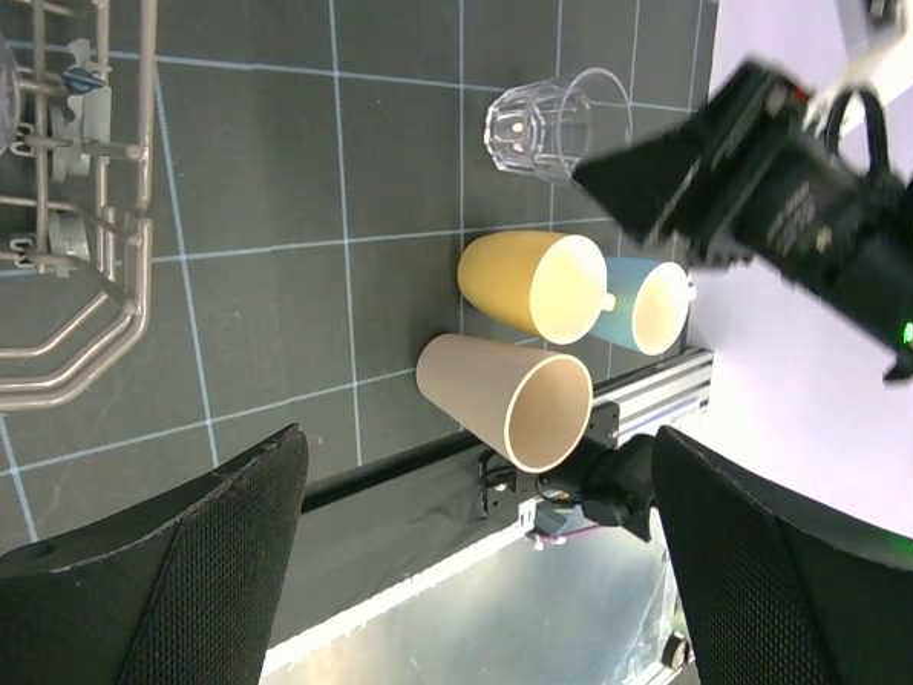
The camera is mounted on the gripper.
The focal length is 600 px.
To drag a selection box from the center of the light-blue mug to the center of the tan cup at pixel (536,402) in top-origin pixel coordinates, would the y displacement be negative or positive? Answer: Positive.
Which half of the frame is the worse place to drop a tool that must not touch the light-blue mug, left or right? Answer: Right.
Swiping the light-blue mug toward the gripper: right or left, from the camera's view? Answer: Left.
